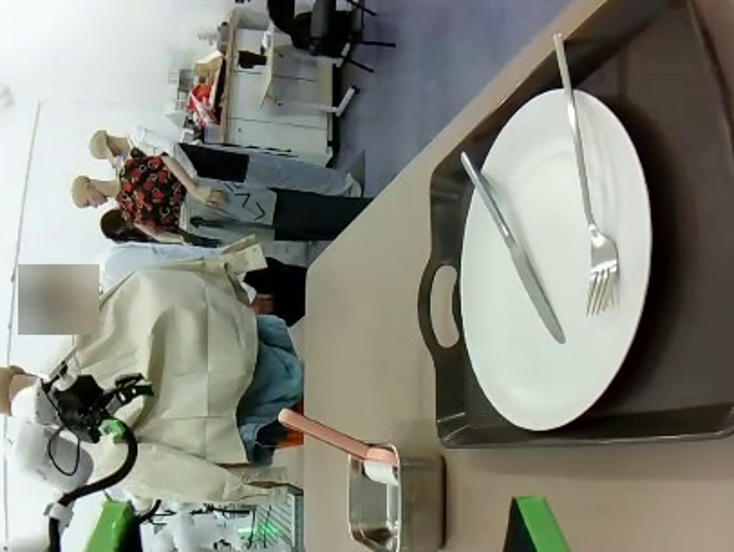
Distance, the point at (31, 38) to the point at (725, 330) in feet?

Best guess: 16.4ft.

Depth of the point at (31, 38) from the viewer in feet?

Around 13.7ft.

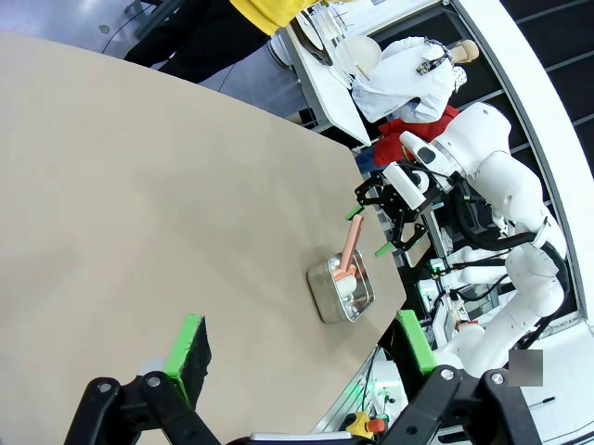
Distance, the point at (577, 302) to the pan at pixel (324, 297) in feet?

Best guess: 14.9ft.

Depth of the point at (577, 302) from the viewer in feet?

Around 10.5ft.

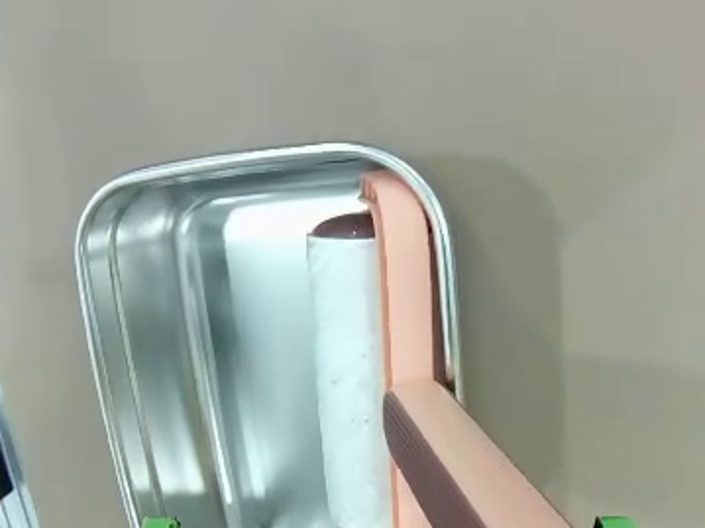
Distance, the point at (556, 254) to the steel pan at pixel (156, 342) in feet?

Best guess: 0.5ft.

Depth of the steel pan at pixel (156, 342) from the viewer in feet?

Around 0.9ft.

